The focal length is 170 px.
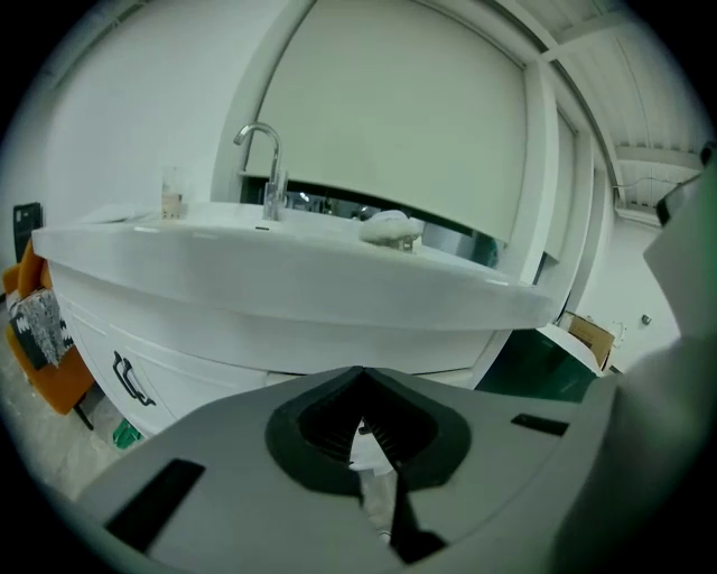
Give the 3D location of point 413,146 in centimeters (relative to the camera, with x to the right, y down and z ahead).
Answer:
(24.4, -63.2, 63.2)

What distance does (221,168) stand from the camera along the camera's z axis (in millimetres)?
440

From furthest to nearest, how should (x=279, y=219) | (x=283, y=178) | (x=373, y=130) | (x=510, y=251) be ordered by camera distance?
1. (x=510, y=251)
2. (x=373, y=130)
3. (x=279, y=219)
4. (x=283, y=178)

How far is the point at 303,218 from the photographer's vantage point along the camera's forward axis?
0.506m

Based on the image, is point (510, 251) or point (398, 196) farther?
point (510, 251)

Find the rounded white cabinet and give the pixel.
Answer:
(189, 364)

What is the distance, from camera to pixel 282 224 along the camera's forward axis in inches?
17.78

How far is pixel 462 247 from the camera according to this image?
134.3cm

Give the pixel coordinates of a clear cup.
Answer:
(170, 192)

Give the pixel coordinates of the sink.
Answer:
(280, 264)

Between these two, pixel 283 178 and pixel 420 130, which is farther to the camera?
pixel 420 130

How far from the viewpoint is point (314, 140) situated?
571 millimetres

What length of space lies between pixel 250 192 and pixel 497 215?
1.379 m

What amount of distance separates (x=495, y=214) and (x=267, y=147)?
4.119ft

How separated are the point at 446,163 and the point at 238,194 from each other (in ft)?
3.268

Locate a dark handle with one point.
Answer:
(127, 381)

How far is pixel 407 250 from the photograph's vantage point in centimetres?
46.7

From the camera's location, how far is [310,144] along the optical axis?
22.61 inches

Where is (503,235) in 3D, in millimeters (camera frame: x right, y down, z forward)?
(927, -308, 884)

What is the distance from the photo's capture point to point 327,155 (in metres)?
0.605

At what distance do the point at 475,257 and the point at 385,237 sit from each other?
47.79 inches

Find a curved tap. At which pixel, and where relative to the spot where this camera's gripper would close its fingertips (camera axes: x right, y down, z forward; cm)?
(272, 197), offset (-24.9, -28.6, 29.1)
